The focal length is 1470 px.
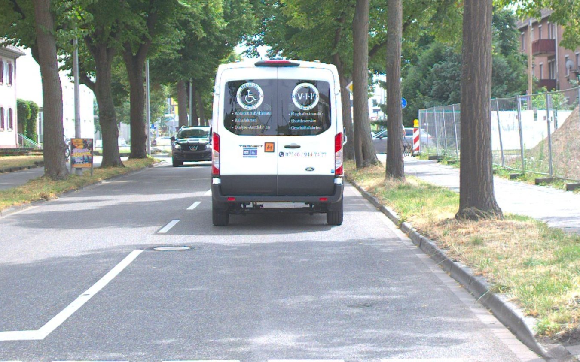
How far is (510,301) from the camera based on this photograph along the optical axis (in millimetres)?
11948

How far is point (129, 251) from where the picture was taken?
1824 centimetres

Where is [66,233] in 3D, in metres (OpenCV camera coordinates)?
(-3.40, 0.79, 22.39)

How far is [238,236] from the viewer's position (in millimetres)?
20603

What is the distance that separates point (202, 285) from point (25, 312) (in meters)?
2.28

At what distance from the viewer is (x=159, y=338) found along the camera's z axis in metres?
10.8

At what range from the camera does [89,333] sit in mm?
11196

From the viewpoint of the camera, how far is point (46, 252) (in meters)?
18.8

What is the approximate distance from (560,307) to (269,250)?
7880 mm

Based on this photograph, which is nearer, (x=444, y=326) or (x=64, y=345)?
(x=64, y=345)

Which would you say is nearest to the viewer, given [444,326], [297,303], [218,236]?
[444,326]

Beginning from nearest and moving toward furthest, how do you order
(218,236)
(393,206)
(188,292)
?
(188,292), (218,236), (393,206)

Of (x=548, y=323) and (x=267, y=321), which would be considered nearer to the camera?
(x=548, y=323)

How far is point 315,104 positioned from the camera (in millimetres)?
21174

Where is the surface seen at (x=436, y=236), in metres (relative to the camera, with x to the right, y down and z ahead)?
(1.86, 0.69, 18.65)

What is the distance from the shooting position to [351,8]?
54.0m

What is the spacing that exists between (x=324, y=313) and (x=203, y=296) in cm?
155

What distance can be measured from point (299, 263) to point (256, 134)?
4.87 m

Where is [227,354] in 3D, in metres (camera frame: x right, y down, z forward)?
(-0.43, 1.20, 10.20)

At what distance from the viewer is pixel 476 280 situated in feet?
46.4

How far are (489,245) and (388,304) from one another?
375cm

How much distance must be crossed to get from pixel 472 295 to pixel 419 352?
3.52 meters

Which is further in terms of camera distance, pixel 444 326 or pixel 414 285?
pixel 414 285
